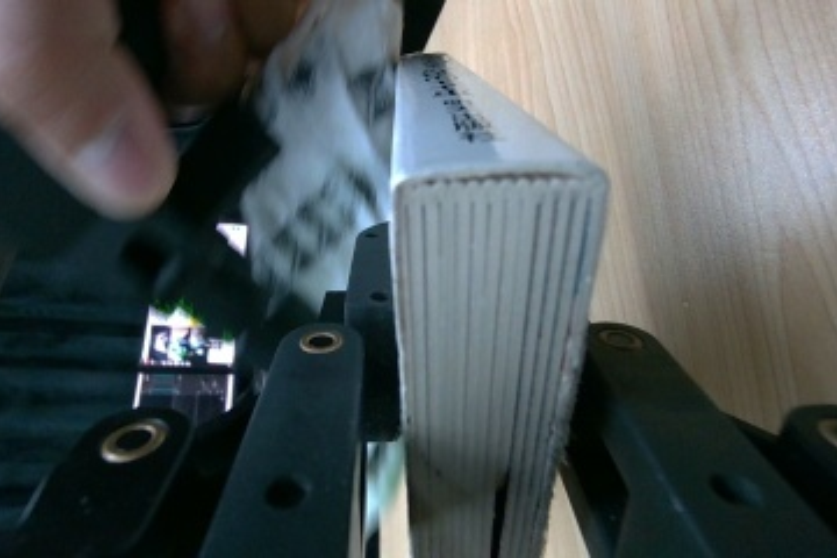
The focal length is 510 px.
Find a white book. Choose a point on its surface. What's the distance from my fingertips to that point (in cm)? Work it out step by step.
Where the fingertips would meet: at (454, 288), depth ~ 11.2 cm
White book: at (501, 194), depth ~ 5.3 cm
Forward = object depth - fingertip depth = 5.3 - 11.2 = -5.9 cm
Right of the fingertips ~ 0.0 cm
Down from the fingertips ~ -1.1 cm
Straight-line distance = sqrt(forward**2 + right**2 + down**2) = sqrt((-5.9)**2 + 0.0**2 + (-1.1)**2) = 6.0 cm
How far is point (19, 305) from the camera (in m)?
1.98
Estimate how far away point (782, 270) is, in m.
0.14
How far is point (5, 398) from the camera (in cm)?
184.0
